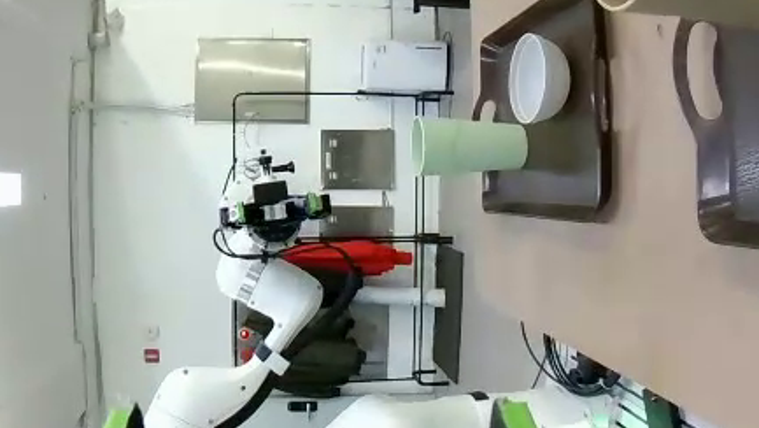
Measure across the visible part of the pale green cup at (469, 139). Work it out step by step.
Actual size ≈ 6.9 cm
Endpoints: (469, 121), (469, 171)
Apparent size = 171 - 121 = 50 px
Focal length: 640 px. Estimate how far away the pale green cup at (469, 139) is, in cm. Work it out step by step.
Depth = focal length * actual size / apparent size = 640 * 6.9 / 50 = 88.3 cm
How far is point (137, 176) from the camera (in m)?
4.128
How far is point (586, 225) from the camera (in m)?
0.717
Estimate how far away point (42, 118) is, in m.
3.230
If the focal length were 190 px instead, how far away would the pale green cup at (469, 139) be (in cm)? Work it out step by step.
Depth = focal length * actual size / apparent size = 190 * 6.9 / 50 = 26.2 cm
